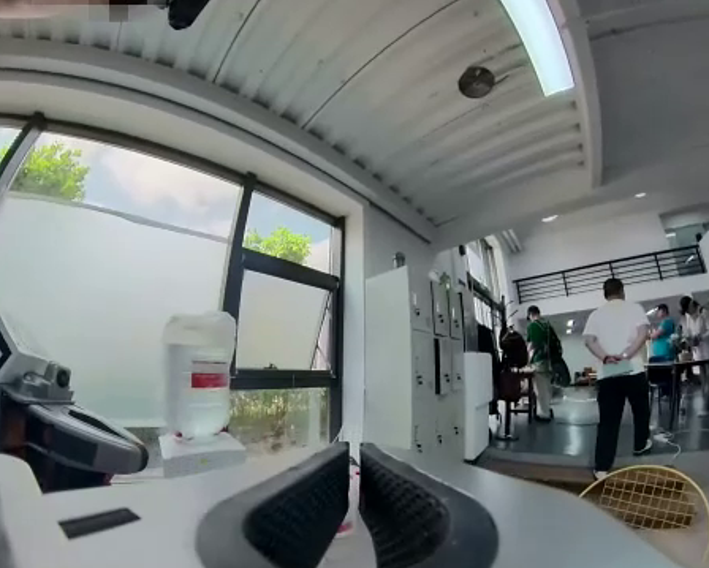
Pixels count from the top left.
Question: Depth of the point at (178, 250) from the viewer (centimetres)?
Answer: 135.8 cm.

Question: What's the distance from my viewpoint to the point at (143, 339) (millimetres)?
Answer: 1108 mm.

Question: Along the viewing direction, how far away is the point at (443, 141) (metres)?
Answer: 1.796 m.

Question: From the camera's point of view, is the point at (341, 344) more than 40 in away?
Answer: Yes.

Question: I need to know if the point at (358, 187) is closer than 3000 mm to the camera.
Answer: Yes.

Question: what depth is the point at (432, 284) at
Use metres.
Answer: 1.820 m.

